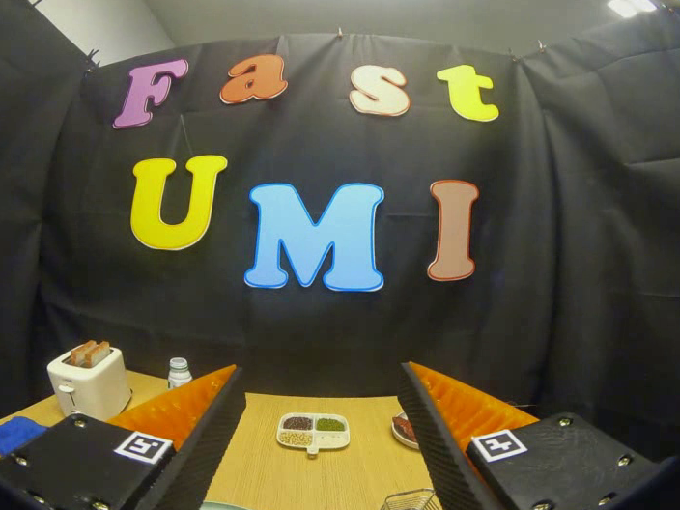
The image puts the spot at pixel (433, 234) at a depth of 54.1cm.
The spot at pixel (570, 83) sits 45.4cm from the camera.
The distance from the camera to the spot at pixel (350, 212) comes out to 53.4cm.
